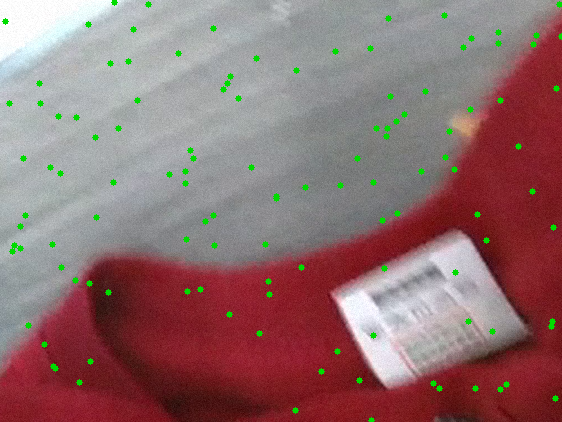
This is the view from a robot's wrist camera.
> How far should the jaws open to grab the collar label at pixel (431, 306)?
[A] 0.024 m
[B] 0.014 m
A
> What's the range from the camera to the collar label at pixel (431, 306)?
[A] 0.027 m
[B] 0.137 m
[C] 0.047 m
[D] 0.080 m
B
